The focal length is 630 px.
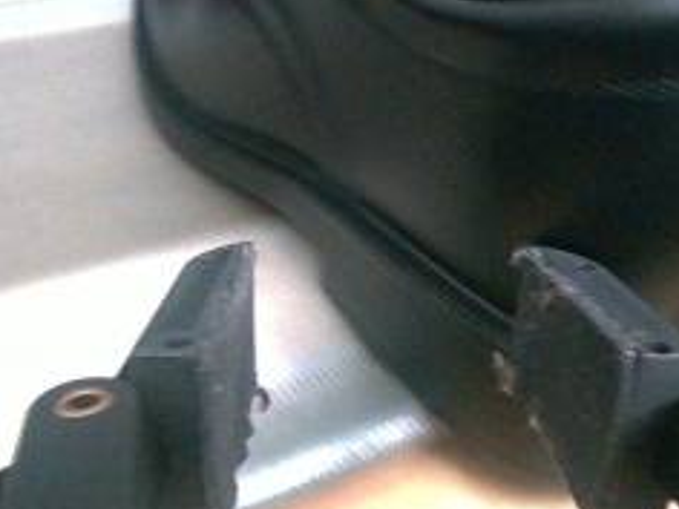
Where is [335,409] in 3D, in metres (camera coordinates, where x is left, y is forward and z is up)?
(0.001, 0.154, -0.039)

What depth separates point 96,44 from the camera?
0.841ft

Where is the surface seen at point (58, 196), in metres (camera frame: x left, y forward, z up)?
(0.088, 0.196, 0.018)

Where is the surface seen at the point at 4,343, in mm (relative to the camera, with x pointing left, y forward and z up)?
(87, 159, -23)

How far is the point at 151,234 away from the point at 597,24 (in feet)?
0.47

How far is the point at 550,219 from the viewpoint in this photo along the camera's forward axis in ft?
0.32

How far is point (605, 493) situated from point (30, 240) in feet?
0.55

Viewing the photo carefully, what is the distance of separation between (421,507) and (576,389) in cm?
7.3

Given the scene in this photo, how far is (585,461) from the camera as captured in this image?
0.255 ft

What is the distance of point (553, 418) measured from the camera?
3.39 inches

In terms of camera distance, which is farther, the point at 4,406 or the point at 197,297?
the point at 4,406

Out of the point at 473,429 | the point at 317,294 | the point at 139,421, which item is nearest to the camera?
the point at 139,421

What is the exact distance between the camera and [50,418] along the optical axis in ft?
0.20

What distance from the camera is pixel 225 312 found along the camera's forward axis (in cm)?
8.0

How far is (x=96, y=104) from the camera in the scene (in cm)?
22.9

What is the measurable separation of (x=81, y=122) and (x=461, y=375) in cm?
16.4

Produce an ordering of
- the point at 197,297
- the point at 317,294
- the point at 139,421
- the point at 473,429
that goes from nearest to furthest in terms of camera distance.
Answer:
the point at 139,421
the point at 197,297
the point at 473,429
the point at 317,294

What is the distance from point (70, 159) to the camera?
0.683 ft

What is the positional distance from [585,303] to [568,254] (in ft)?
0.06

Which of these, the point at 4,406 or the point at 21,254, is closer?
the point at 4,406

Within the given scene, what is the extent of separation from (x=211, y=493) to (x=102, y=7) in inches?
10.33

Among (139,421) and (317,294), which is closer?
(139,421)

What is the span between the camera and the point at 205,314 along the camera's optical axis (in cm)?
7.8
